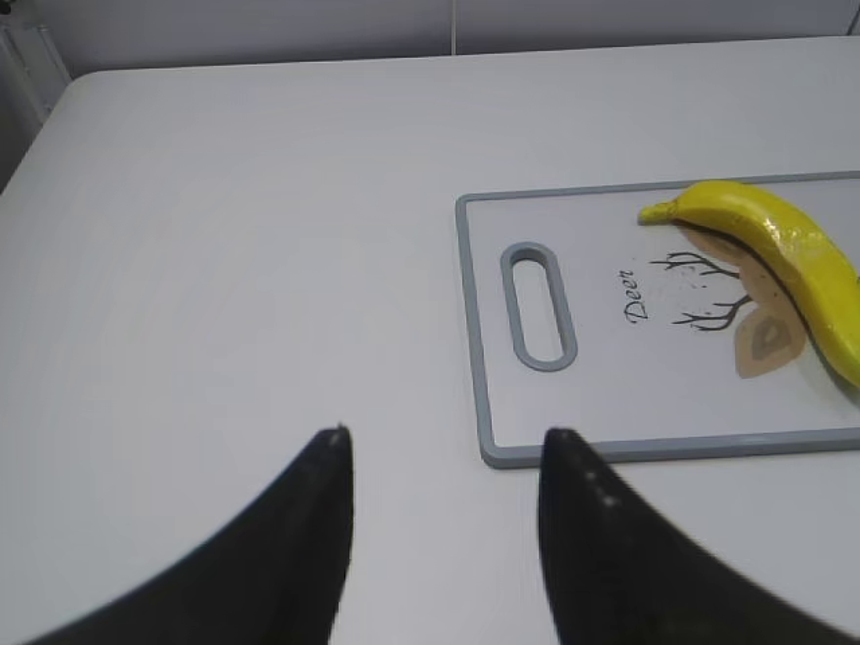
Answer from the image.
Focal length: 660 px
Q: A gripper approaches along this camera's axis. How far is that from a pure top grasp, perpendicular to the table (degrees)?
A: 40
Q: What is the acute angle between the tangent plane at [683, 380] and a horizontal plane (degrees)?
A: 1
